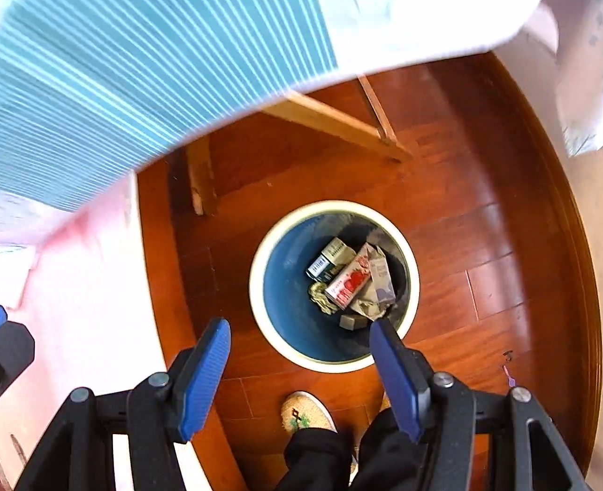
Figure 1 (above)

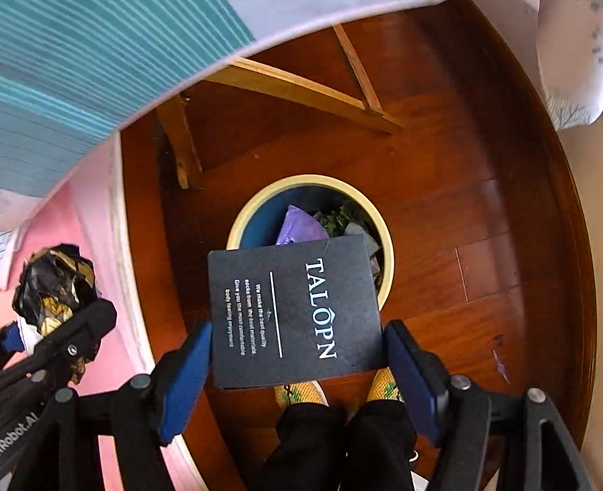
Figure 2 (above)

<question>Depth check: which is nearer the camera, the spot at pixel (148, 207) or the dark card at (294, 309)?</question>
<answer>dark card at (294, 309)</answer>
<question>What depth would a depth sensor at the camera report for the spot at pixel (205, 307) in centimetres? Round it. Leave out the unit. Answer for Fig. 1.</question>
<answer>70</answer>
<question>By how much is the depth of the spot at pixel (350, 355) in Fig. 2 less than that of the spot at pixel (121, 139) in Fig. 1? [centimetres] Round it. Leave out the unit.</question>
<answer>2</answer>
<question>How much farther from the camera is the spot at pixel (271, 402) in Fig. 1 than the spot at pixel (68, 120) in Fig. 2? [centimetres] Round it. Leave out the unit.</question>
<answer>53</answer>
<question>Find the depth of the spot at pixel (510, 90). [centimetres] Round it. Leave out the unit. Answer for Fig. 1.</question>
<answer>51</answer>
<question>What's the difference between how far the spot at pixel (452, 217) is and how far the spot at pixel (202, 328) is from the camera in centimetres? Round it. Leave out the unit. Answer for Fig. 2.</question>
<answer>44</answer>
